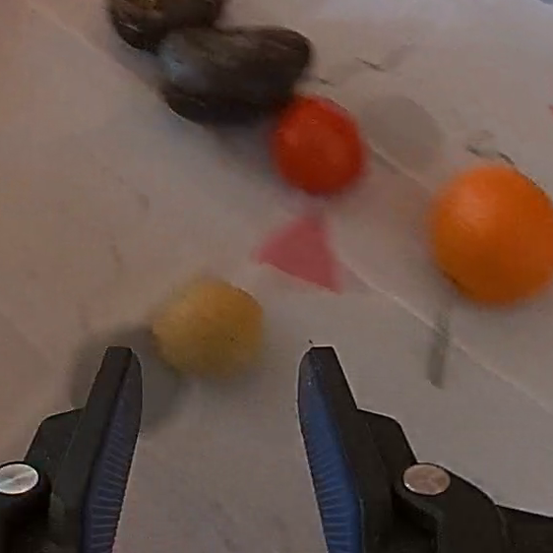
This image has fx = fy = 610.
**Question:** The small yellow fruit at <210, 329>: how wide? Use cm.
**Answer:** Around 2.9 cm across.

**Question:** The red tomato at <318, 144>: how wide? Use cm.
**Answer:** Around 2.9 cm across.

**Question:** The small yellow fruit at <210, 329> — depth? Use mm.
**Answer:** 146 mm from the camera.

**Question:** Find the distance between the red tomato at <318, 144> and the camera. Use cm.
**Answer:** Its depth is about 17.4 cm.

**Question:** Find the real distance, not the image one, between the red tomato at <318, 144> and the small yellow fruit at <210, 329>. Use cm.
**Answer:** The distance is about 6.4 cm.

